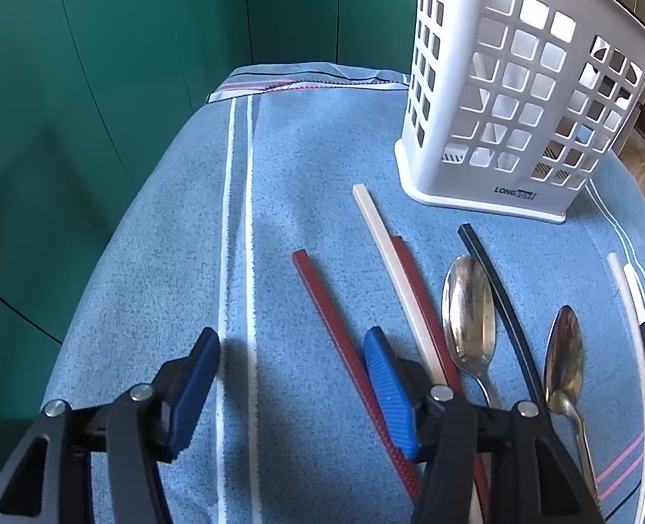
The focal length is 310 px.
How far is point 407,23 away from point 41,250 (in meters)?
1.584

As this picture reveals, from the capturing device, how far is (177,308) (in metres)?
0.130

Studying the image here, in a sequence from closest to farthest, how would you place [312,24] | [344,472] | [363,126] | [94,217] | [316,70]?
[344,472], [363,126], [316,70], [94,217], [312,24]

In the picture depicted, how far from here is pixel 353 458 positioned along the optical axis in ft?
0.332

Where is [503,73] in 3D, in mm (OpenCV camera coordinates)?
(85, -84, 104)

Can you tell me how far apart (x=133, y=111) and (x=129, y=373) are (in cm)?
64.4

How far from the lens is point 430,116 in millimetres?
140

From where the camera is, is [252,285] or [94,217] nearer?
[252,285]

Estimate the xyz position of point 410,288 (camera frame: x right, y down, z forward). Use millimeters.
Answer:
(42, 13, 144)

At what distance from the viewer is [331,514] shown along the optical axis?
3.43 inches

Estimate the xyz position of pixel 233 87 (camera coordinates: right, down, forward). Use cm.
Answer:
(-8.0, -16.4, 25.0)

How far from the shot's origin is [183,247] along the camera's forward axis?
14.9cm

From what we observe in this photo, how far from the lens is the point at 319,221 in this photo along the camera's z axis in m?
0.166

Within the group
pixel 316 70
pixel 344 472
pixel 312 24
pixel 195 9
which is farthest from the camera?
pixel 312 24

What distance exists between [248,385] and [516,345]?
0.128m

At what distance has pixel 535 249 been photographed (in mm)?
166

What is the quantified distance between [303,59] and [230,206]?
4.896 ft

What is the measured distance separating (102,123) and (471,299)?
62.9 cm

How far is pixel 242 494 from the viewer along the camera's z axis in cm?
8.9

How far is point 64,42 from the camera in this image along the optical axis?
263 mm

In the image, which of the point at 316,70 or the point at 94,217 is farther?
the point at 94,217

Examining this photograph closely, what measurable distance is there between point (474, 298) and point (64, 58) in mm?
598
